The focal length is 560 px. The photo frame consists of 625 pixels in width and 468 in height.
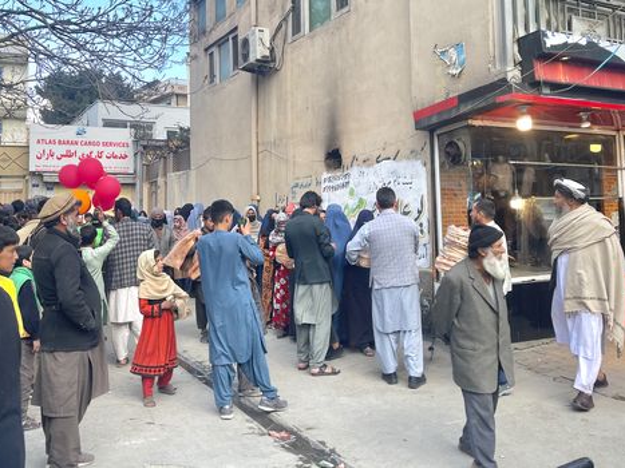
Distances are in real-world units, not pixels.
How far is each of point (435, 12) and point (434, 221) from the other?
2.65 metres

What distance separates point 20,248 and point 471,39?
533cm

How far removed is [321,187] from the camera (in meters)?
10.1

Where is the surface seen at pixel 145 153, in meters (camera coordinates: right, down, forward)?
(-6.07, -2.94, 20.13)

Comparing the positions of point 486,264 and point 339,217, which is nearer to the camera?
point 486,264

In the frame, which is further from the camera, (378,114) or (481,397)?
(378,114)

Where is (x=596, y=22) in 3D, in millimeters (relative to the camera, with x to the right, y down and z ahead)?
(3452, -2587, 7038)

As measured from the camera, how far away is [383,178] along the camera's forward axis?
27.8 ft

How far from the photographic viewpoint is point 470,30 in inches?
262

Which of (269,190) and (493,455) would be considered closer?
(493,455)

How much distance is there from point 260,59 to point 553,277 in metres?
7.70

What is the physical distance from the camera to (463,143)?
7.10 meters

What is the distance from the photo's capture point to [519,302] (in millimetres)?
7068

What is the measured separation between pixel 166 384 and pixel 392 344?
2.32m

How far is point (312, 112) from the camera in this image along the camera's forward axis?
33.9 ft

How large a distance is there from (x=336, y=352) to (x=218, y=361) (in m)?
2.30

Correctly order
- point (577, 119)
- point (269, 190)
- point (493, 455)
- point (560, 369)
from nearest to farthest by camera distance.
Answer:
1. point (493, 455)
2. point (560, 369)
3. point (577, 119)
4. point (269, 190)

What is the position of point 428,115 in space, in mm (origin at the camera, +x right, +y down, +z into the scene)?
(1456, -1487, 7143)

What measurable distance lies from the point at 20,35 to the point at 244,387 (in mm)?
6290

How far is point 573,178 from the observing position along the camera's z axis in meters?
7.85

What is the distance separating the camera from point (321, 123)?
1008 cm

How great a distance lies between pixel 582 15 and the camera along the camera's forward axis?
22.7ft

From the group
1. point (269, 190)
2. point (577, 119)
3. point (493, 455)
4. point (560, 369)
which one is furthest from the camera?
point (269, 190)
